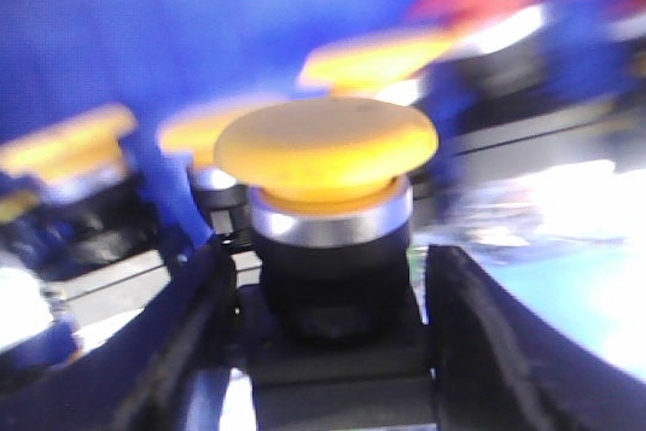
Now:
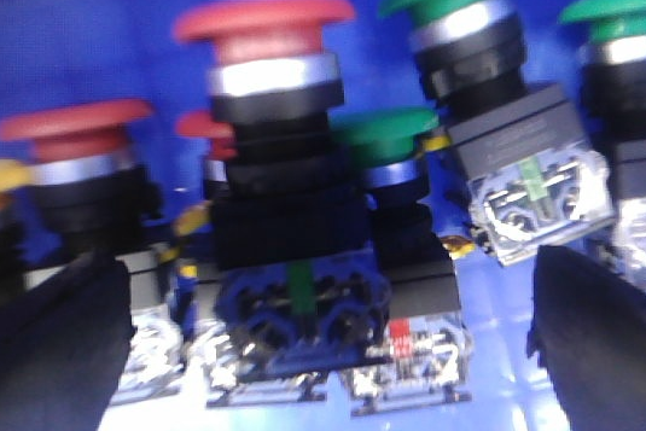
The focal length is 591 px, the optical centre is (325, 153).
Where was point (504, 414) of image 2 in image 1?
out of view
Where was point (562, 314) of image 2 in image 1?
on the gripper
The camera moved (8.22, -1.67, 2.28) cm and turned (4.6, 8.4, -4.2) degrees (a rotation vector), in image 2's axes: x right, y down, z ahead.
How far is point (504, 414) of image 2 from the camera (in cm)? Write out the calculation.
Match in image 1: out of view, so can't triangulate
Depth by eye: about 18.5 cm
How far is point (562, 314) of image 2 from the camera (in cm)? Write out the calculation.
Match in image 1: it moves with the camera, so can't triangulate
Depth by eye: about 9.8 cm
